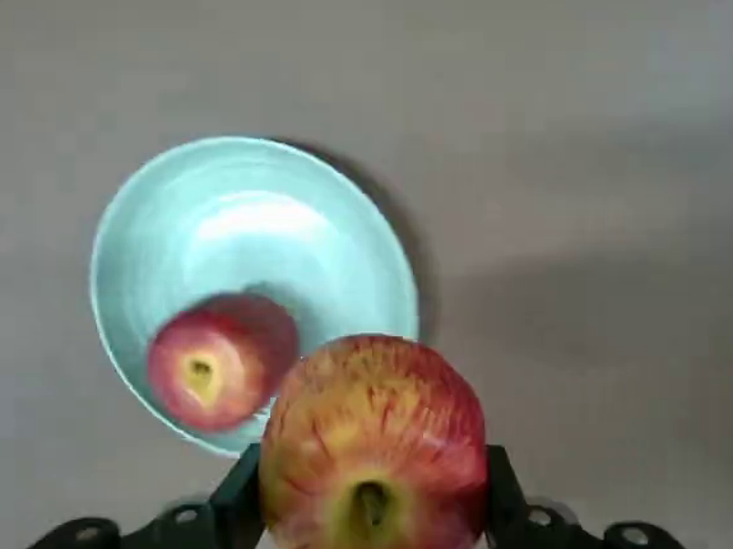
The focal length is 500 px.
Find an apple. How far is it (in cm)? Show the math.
Pixel: (372, 464)
Edge pixels: (260, 468), (486, 468)
Apparent size = 486 - 260 = 226 px
Physical size ≈ 5.8 cm
Depth = focal length × physical size / apparent size = 500 × 5.8 / 226 = 12.8 cm
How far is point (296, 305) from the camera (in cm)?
31.0
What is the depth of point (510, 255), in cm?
29.3
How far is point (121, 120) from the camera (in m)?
0.298
